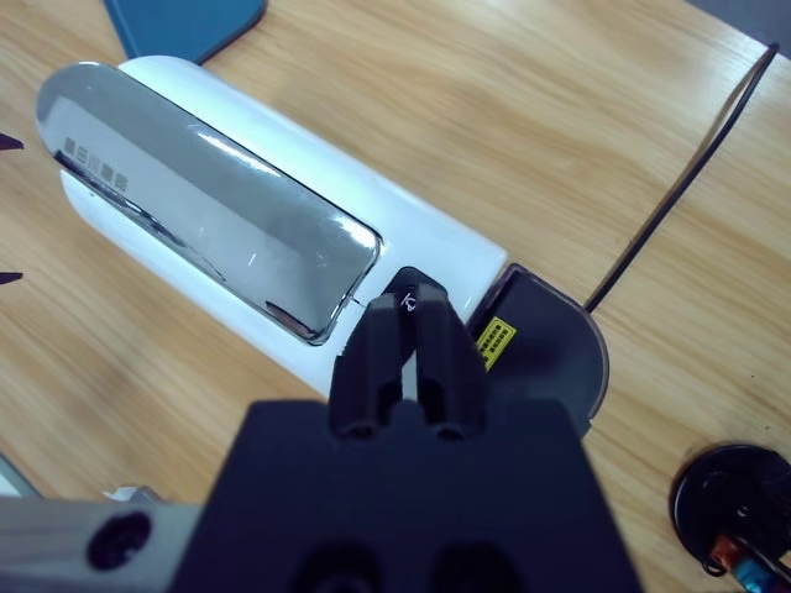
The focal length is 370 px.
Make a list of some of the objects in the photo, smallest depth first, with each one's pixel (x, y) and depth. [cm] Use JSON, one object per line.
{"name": "white sandwich maker", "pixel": [282, 236], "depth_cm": 13.6}
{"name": "black round object", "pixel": [711, 492], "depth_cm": 30.1}

